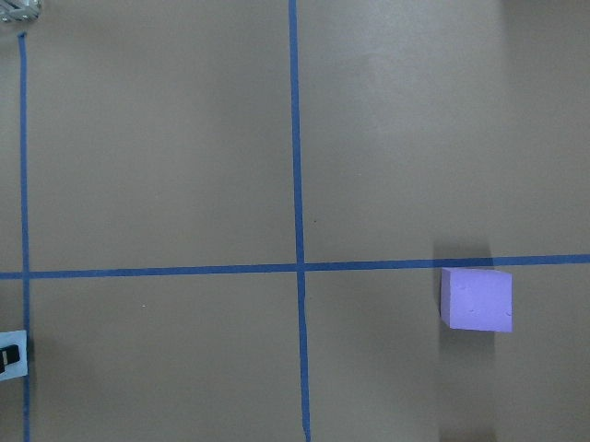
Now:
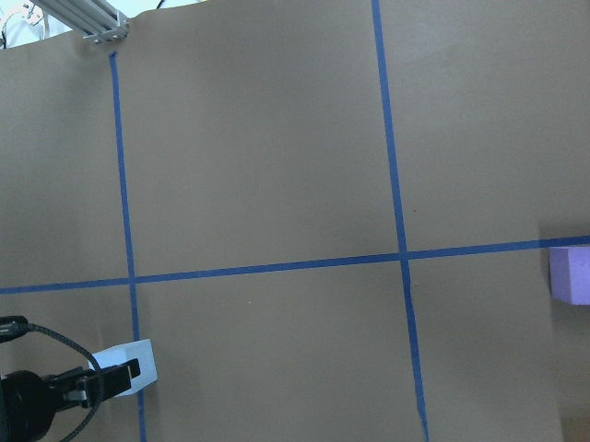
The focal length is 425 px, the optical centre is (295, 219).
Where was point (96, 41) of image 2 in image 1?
[5, 20]
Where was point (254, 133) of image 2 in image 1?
[161, 130]
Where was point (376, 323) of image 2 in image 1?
[268, 334]
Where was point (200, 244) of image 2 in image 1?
[98, 241]
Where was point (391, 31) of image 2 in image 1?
[305, 35]
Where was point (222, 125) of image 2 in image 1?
[129, 118]
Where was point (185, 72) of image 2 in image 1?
[96, 59]
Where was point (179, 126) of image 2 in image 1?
[85, 116]
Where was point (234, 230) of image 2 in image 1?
[134, 229]
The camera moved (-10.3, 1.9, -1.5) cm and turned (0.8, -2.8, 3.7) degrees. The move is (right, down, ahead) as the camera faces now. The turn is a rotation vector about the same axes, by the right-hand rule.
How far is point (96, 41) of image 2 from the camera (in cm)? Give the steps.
In image 1: (5, 20)
Lens distortion: small
With the camera's turn undone = (5, 20) rotated by (-0.8, 2.8, -3.7) degrees = (25, 51)
Parallax in x = 25 − 96 = -71 px
Pixels from centre = 25 − 295 = -270 px
Depth = (focal length × move right − pixels from centre × move ahead) / parallax = (425 × (-10.3) − (-270) × (-1.5)) / (-71) = (-4377.5 − 405) / (-71) = -4782.5 / (-71) = 67.4 cm
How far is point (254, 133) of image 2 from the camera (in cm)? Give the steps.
In image 1: (161, 130)
Lens distortion: small
With the camera's turn undone = (161, 130) rotated by (-0.8, 2.8, -3.7) degrees = (179, 145)
Parallax in x = 179 − 254 = -75 px
Pixels from centre = 179 − 295 = -116 px
Depth = (focal length × move right − pixels from centre × move ahead) / parallax = (425 × (-10.3) − (-116) × (-1.5)) / (-75) = (-4377.5 − 174) / (-75) = -4551.5 / (-75) = 60.7 cm
